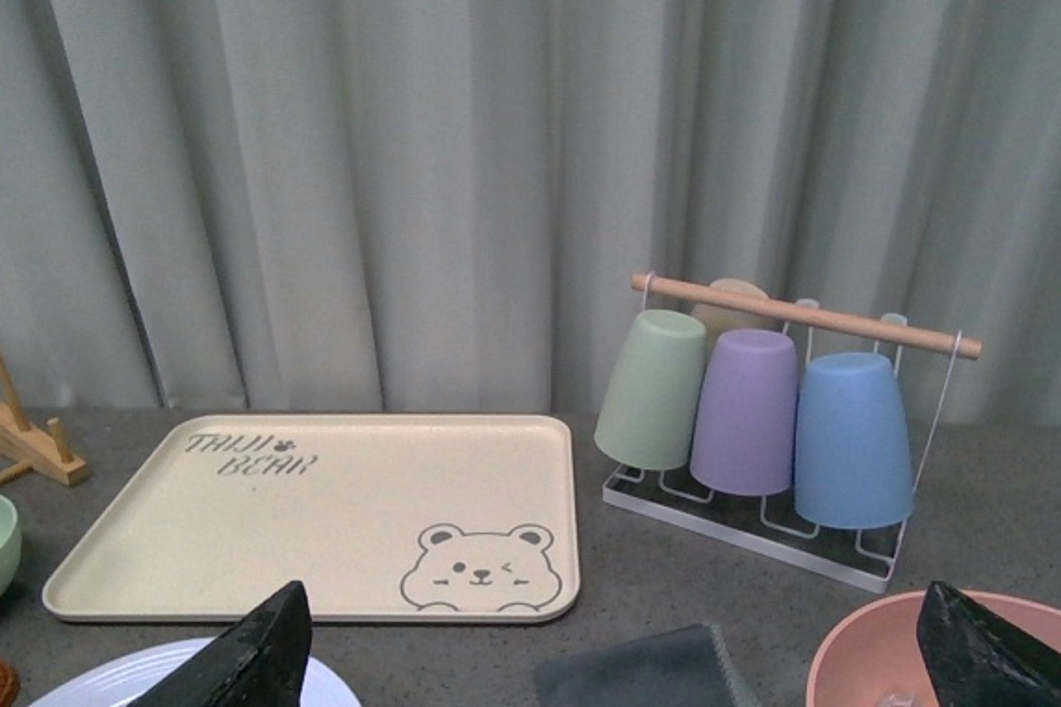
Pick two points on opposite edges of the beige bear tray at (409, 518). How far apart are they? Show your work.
Actual size: about 38.9 cm
Edge pixels: (101, 517), (574, 519)
Size in the image = sqrt((574 - 101)^2 + (519 - 517)^2) = 473 px
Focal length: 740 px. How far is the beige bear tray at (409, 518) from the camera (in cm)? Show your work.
Distance = focal length * actual size / size in the image = 740 * 38.9 / 473 = 60.9 cm
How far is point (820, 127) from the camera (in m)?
0.675
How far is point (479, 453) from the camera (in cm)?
70.4
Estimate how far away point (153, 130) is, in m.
0.620
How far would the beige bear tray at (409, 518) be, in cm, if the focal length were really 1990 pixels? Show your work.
Distance = focal length * actual size / size in the image = 1990 * 38.9 / 473 = 163.7 cm
